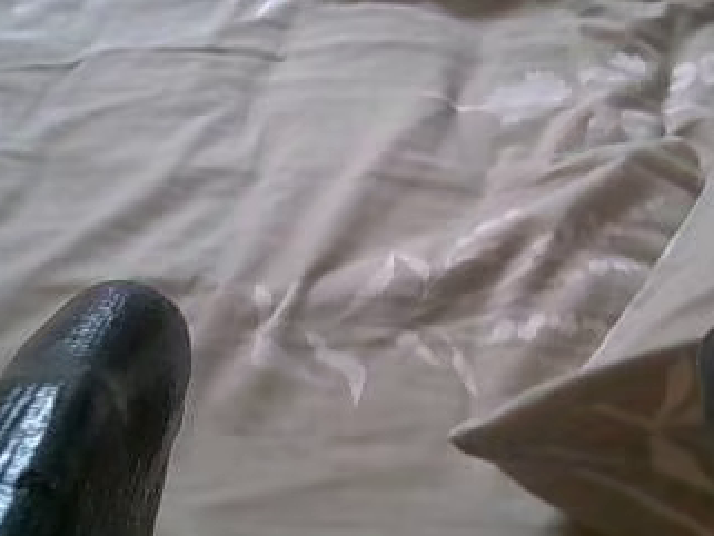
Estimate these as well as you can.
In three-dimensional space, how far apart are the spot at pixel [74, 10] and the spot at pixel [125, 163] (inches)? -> approx. 8.3 inches
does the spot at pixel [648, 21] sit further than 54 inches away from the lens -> no
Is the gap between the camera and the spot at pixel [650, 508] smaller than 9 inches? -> no
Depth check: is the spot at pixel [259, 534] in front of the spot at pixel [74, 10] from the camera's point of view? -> yes
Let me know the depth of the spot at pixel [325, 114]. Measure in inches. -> approx. 24.7 inches
